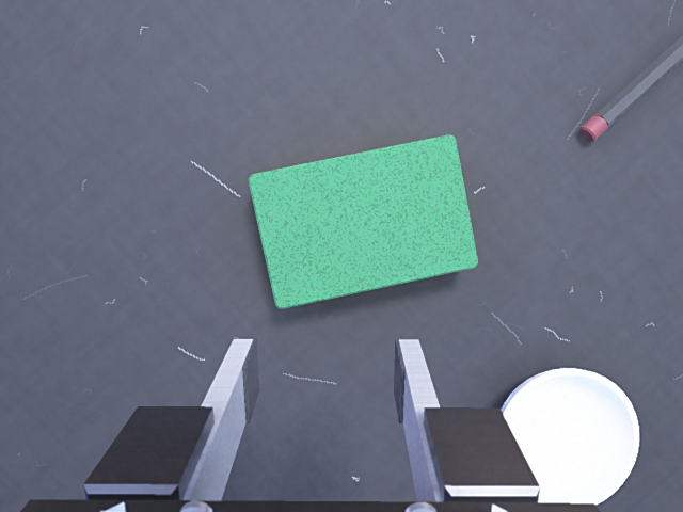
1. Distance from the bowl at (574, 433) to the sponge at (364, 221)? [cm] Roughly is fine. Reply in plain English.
The distance of the sponge at (364, 221) from the bowl at (574, 433) is about 18 cm.
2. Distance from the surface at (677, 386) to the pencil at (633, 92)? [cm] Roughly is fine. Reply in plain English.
The distance of the pencil at (633, 92) from the surface at (677, 386) is about 18 cm.
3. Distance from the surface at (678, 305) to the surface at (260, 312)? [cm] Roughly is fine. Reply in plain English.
The distance of the surface at (260, 312) from the surface at (678, 305) is about 25 cm.
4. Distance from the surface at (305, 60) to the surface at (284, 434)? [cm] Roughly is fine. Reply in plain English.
The distance of the surface at (284, 434) from the surface at (305, 60) is about 21 cm.
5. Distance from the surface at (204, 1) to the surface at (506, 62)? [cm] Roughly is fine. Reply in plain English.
The distance of the surface at (506, 62) from the surface at (204, 1) is about 17 cm.
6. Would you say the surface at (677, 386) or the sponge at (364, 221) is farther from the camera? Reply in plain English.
For the surface at (677, 386) versus the sponge at (364, 221), the deeper object is the surface at (677, 386).
